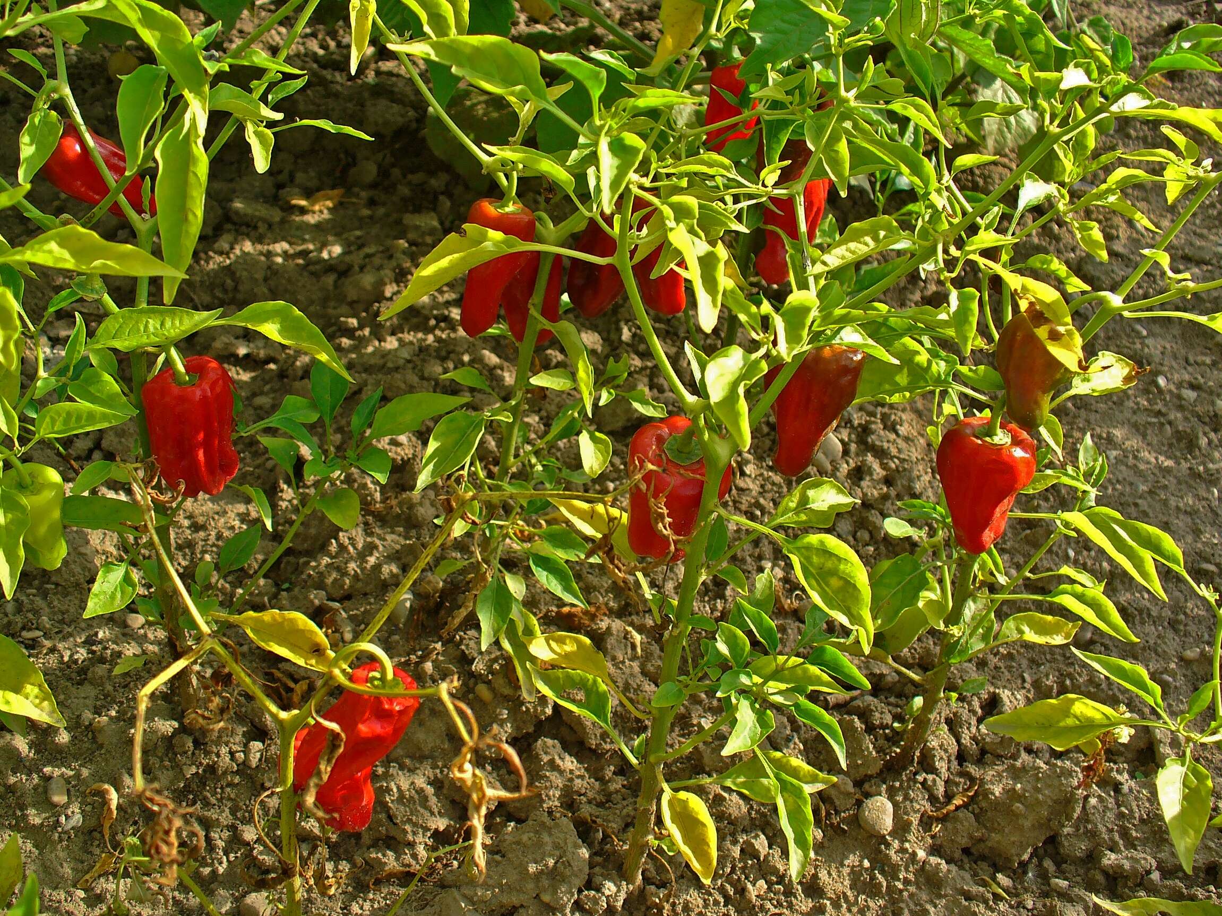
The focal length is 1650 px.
The distance from the camera to the curled dry stem at (478, 778) is 807 millimetres.
The camera's distance to the yellowing leaf at (287, 637) comes out to 893 millimetres.
The Euclidean distance from the yellowing leaf at (287, 637) to the red pepper at (357, 750) measures 137 millimetres.
The camera's distance to point (630, 658) comes out to 1227 millimetres.
